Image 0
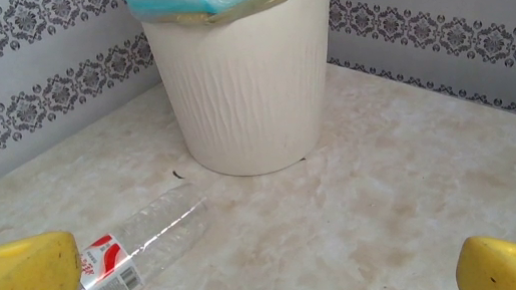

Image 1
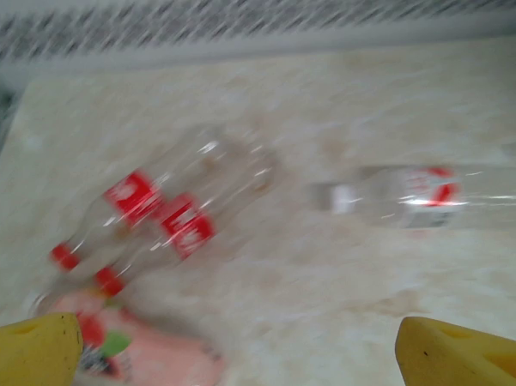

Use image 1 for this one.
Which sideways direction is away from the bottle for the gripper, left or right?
left
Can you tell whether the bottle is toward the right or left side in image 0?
left
